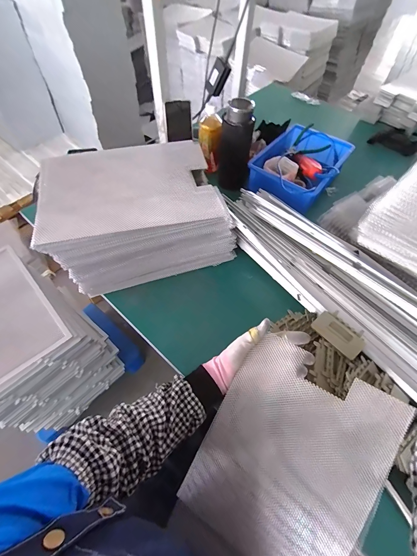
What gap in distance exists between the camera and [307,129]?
81.5 centimetres

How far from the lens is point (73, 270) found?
19.51 inches

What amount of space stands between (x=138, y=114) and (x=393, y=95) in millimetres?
1487

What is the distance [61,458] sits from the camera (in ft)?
1.052

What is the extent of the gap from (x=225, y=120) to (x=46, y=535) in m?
0.751

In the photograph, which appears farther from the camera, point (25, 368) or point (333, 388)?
point (25, 368)

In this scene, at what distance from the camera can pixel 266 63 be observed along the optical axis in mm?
1318

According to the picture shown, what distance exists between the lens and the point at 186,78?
5.115 feet

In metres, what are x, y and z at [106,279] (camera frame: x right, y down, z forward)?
(-0.205, 0.004, 0.537)

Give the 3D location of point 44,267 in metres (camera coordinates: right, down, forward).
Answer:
(-0.875, -0.057, 1.424)

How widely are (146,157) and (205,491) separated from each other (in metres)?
0.618

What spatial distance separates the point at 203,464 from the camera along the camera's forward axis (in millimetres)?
430

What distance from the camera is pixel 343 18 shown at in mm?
1629

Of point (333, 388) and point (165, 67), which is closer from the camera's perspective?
point (333, 388)

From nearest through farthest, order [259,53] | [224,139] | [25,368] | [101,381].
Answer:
[25,368]
[224,139]
[101,381]
[259,53]

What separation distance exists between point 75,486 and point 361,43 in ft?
8.913

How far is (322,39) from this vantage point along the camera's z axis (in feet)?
4.550

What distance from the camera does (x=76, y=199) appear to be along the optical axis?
0.510 m

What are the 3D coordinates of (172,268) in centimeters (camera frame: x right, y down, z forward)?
(-7.9, -2.1, 58.4)

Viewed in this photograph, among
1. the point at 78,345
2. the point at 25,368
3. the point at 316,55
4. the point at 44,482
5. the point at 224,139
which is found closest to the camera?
the point at 44,482

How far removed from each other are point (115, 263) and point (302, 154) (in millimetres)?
656

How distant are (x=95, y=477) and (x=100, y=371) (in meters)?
0.523
